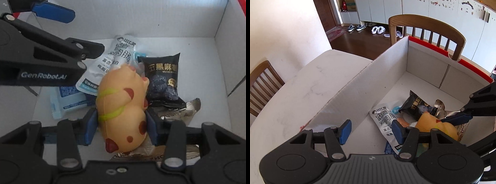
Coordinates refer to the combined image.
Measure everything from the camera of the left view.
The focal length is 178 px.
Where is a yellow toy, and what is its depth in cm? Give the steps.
Position in the image: (121, 105)
Endpoints: (96, 107), (145, 109)
Span in pixels = √((145 - 96)² + (109 - 107)²) = 49 px
Actual span ≈ 3.8 cm
Distance = focal length × actual span / span in pixels = 178 × 3.8 / 49 = 13.8 cm
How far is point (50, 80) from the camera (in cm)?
10.8
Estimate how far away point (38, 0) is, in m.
0.16
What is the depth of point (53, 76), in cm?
10.7
